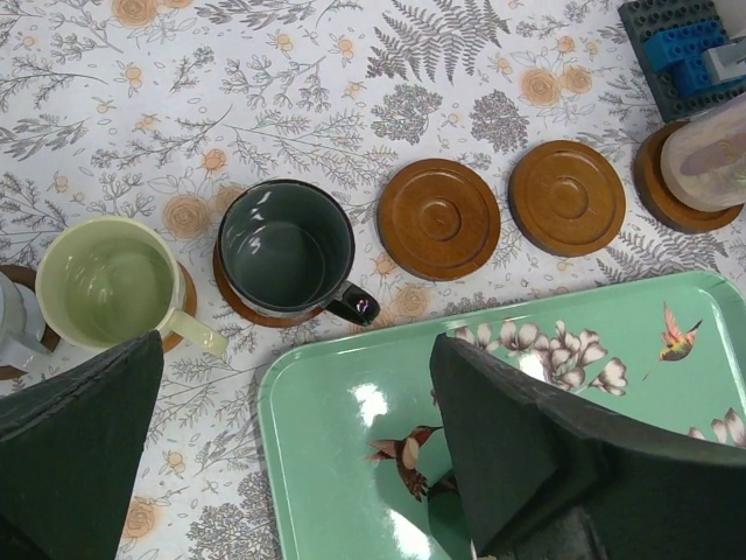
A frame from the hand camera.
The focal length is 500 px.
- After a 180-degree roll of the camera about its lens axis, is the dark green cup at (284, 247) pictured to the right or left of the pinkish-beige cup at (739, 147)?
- Right.
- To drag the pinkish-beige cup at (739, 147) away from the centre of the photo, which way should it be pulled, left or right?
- Right.
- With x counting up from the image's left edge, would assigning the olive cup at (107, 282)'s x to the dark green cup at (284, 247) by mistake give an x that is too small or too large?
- Too small.
